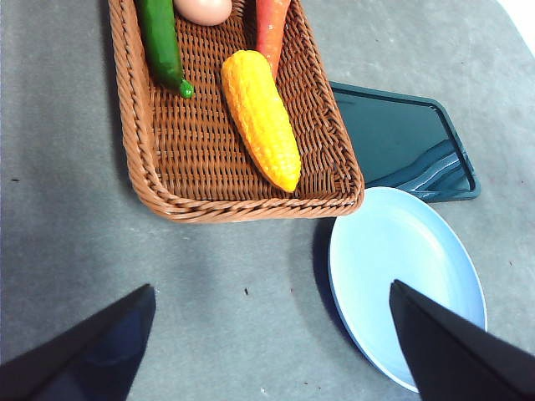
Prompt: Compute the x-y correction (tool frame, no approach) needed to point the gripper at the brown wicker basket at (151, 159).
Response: left 3.1 inches / up 0.4 inches

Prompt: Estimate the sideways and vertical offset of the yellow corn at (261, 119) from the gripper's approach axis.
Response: left 0.5 inches / up 0.9 inches

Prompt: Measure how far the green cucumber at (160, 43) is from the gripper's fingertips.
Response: approx. 11.1 inches

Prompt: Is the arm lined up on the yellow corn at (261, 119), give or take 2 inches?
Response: yep

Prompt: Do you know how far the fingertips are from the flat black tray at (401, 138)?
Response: approx. 17.1 inches

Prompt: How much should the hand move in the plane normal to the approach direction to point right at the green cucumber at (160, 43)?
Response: left 3.9 inches / up 3.3 inches

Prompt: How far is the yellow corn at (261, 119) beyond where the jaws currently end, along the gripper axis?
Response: approx. 9.0 inches

